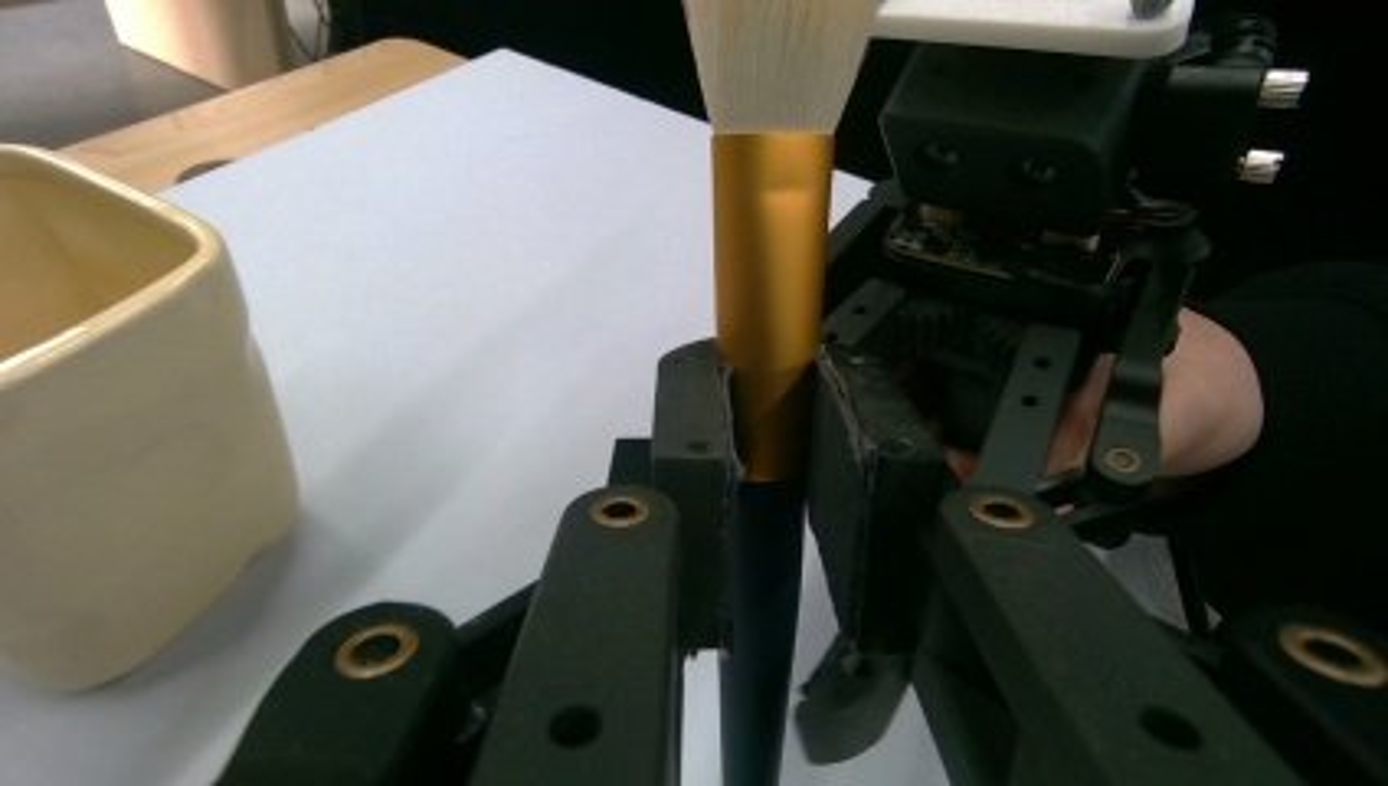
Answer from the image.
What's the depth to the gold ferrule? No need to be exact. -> ~3 inches
